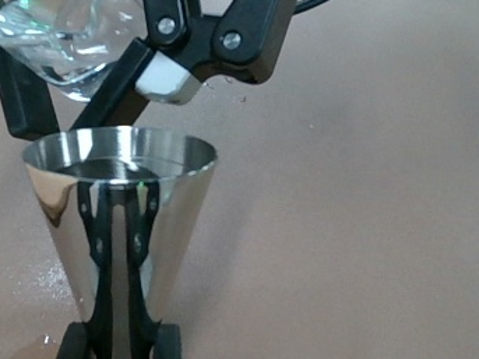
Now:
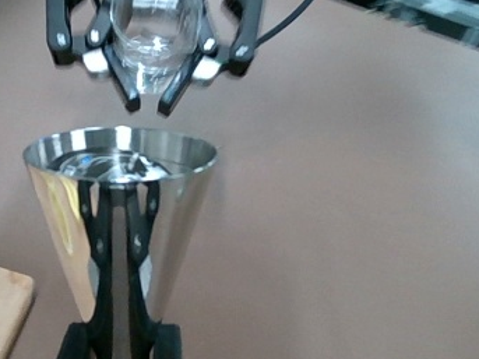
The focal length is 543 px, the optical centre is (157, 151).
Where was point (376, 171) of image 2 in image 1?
[436, 155]
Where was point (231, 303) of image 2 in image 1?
[196, 291]
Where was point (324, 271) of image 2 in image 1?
[334, 268]
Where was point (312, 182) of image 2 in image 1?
[347, 157]
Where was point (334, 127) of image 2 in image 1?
[394, 97]
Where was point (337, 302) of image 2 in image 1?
[341, 310]
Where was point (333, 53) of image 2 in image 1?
[414, 15]
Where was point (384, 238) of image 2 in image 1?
[427, 238]
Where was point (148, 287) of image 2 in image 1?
moved
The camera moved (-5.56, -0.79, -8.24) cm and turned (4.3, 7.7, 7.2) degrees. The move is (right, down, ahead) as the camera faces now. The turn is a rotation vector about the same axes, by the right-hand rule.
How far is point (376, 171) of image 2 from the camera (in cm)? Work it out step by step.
In image 1: (436, 155)
Lens distortion: small
With the camera's turn undone = (436, 155) rotated by (-4.3, -7.7, -7.2) degrees = (351, 166)
Disparity in x = 351 - 376 = -25 px
Pixels from centre = 351 - 157 = 194 px
Depth = (focal length · move right - pixels from centre · move ahead) / disparity = (543 · (-5.56) - 194 · (-8.24)) / (-25) = (-3019.08 - (-1598.56)) / (-25) = -1420.52 / (-25) = 56.8 cm
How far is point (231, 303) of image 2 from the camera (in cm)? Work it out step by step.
In image 1: (196, 291)
Lens distortion: small
With the camera's turn undone = (196, 291) rotated by (-4.3, -7.7, -7.2) degrees = (143, 333)
Disparity in x = 143 - 231 = -88 px
Pixels from centre = 143 - 157 = -14 px
Depth = (focal length · move right - pixels from centre · move ahead) / disparity = (543 · (-5.56) - (-14) · (-8.24)) / (-88) = (-3019.08 - 115.36) / (-88) = -3134.44 / (-88) = 35.6 cm
